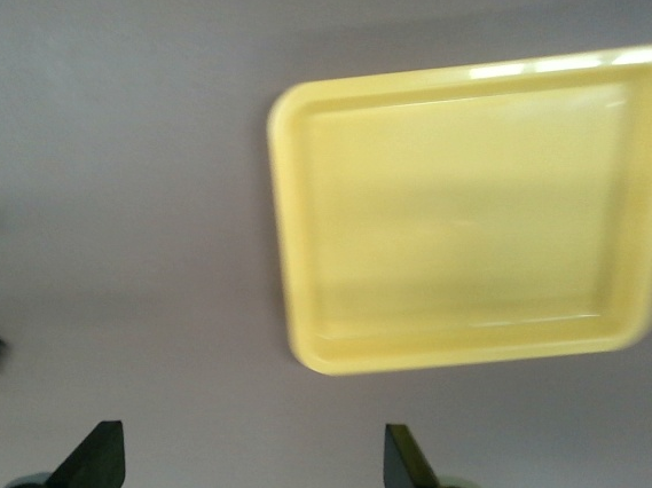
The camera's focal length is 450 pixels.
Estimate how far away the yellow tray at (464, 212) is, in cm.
40.0
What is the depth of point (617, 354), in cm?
44.3
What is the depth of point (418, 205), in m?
0.400
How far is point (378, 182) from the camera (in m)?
0.394
